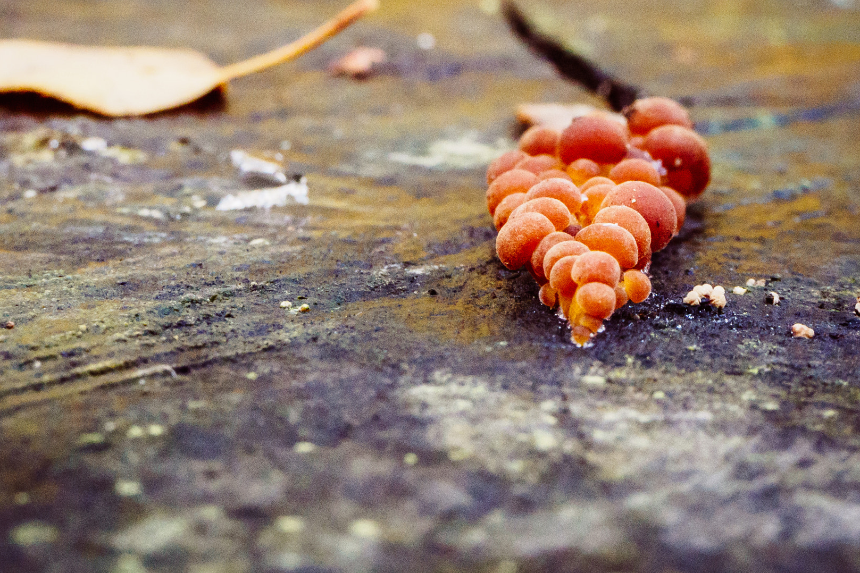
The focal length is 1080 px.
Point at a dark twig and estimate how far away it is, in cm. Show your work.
Location: (570, 61)
Edges: (501, 10), (630, 104)
Size in pixels = √((630 − 501)² + (104 − 10)²) = 160 px
Physical size ≈ 1.2 cm
Depth = focal length × physical size ÷ size in pixels = 1080 × 1.2 ÷ 160 = 8.1 cm
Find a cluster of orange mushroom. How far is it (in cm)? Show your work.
Location: (598, 206)
Edges: (536, 278), (678, 104)
Size in pixels = √((678 − 536)² + (278 − 104)²) = 225 px
Physical size ≈ 1.1 cm
Depth = focal length × physical size ÷ size in pixels = 1080 × 1.1 ÷ 225 = 5.3 cm
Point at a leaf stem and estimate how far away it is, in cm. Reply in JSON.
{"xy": [305, 40], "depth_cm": 7.0}
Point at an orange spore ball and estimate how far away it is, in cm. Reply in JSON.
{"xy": [648, 208], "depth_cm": 5.1}
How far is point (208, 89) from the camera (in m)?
0.070
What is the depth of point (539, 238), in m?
0.050
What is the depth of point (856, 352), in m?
0.048
